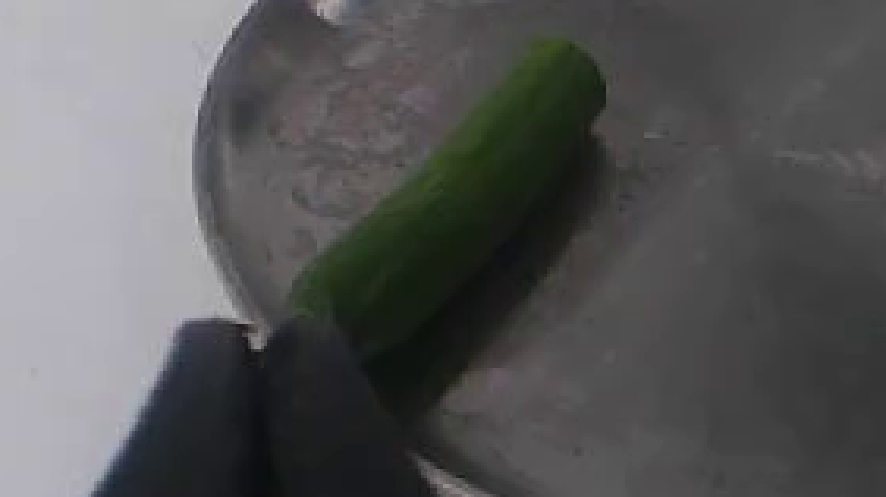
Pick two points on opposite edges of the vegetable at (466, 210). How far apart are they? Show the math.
Real span ≈ 2.5 cm
Edge pixels: (423, 165), (501, 246)
Apparent span = √((501 - 423)² + (246 - 165)²) = 112 px
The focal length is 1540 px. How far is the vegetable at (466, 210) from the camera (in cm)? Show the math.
Distance from the camera = focal length × real span / apparent span = 1540 × 2.5 / 112 = 34.4 cm
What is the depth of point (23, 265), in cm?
37.0
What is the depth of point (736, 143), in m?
0.37
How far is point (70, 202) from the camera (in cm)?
38.7
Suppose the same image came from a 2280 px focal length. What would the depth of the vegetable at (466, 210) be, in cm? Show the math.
Distance from the camera = focal length × real span / apparent span = 2280 × 2.5 / 112 = 50.9 cm
